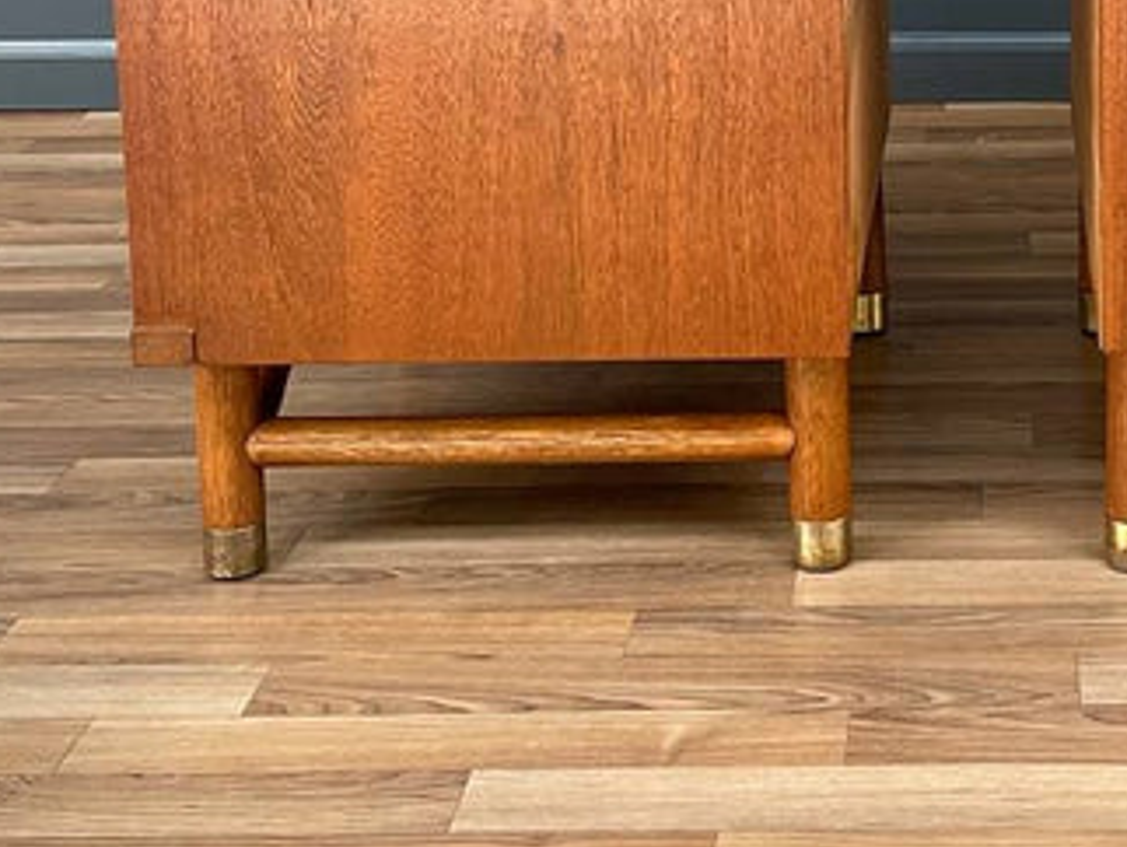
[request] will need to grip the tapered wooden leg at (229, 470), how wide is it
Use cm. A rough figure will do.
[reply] 3cm, roughly.
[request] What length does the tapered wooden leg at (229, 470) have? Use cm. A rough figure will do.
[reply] Probably 12cm.
